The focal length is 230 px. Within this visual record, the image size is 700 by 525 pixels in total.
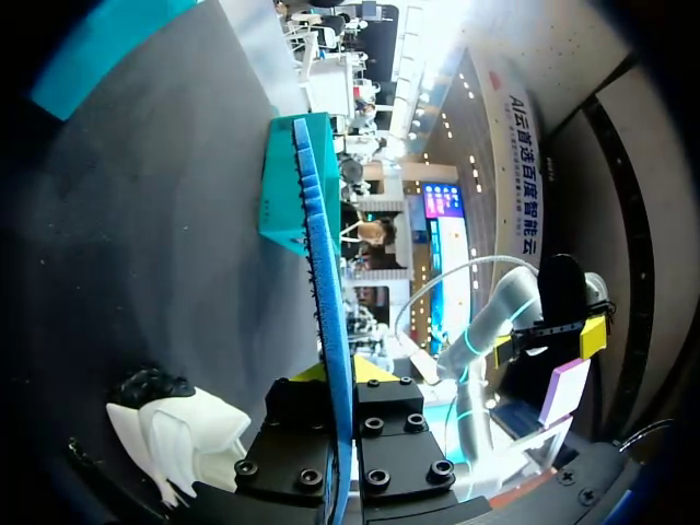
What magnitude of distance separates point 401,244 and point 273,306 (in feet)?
19.607

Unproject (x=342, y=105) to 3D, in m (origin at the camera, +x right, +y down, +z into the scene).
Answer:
(-0.032, -1.011, 1.185)

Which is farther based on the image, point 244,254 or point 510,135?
point 510,135

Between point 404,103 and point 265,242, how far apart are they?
22.794 ft

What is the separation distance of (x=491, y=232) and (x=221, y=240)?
658.8 cm

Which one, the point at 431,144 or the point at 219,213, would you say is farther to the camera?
the point at 431,144

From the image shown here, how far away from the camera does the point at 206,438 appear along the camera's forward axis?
0.100 metres

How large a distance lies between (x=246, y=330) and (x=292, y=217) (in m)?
0.233

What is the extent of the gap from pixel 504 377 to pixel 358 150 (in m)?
6.172

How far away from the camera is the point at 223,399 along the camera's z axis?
0.271 m

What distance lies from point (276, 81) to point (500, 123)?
24.003ft

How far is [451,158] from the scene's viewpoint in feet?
20.469

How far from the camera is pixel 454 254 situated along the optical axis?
625.2 cm

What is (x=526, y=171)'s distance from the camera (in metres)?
5.090

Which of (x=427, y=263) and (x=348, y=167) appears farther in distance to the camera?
(x=427, y=263)

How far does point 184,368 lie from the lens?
7.99 inches

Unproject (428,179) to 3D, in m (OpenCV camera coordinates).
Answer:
(2.374, -2.612, 6.229)

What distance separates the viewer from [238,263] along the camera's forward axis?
1.200ft

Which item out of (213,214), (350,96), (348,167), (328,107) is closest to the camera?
(213,214)

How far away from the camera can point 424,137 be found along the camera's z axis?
20.482 feet

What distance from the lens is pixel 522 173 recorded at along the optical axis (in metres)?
5.103

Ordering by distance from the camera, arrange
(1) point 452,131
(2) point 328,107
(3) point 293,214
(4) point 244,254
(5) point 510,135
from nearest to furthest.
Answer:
(4) point 244,254
(3) point 293,214
(2) point 328,107
(5) point 510,135
(1) point 452,131

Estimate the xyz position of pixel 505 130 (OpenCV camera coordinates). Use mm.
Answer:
(4658, -4057, 4742)
